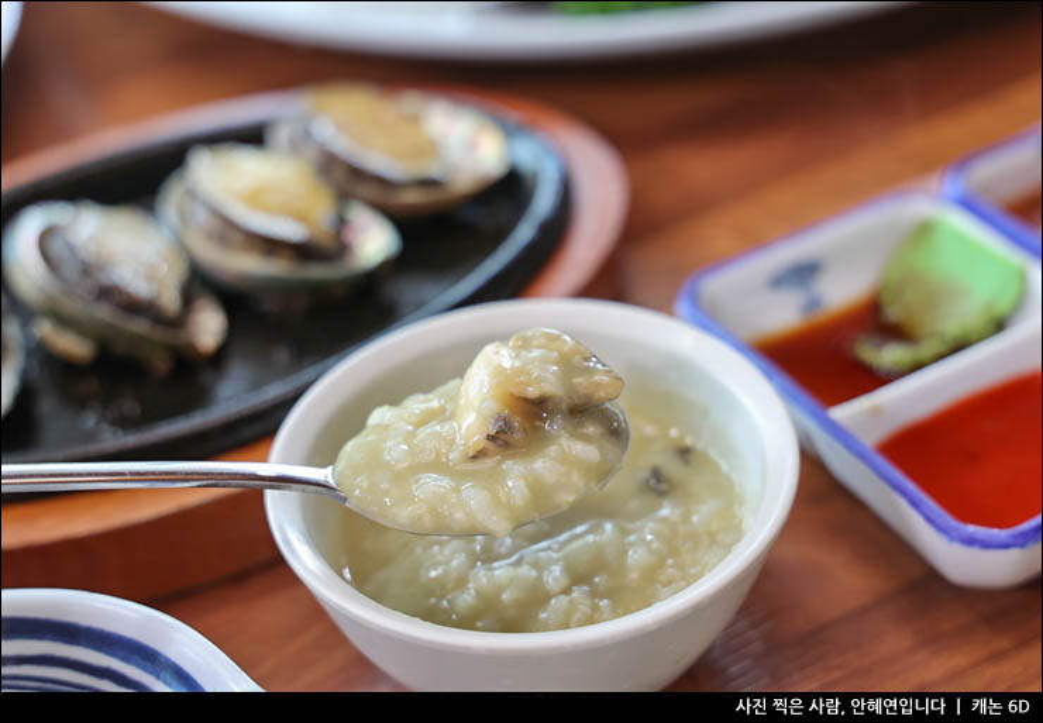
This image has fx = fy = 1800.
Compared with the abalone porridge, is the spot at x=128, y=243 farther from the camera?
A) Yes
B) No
A
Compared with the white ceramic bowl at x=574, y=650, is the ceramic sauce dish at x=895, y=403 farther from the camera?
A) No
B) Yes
B
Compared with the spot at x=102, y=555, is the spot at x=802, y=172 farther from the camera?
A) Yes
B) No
A
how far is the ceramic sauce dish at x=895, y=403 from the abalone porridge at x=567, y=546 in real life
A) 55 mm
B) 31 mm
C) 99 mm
C
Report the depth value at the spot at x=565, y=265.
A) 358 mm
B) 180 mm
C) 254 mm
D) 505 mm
D
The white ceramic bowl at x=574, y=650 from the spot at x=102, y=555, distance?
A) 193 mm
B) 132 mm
B
